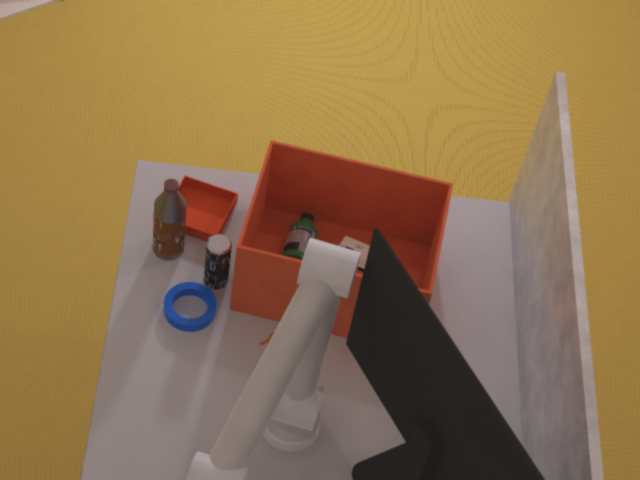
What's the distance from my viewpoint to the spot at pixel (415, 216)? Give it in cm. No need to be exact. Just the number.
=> 288
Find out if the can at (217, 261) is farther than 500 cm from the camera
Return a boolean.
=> False
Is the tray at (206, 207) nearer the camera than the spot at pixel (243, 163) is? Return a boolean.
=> True
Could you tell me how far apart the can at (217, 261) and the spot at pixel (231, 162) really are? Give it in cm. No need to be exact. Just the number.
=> 120
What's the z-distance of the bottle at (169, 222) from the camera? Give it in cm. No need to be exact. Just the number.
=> 274
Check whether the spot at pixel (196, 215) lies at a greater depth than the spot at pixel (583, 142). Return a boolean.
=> False
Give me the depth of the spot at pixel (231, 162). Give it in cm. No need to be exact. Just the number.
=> 390
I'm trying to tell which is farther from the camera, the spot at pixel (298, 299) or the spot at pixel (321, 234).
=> spot at pixel (321, 234)
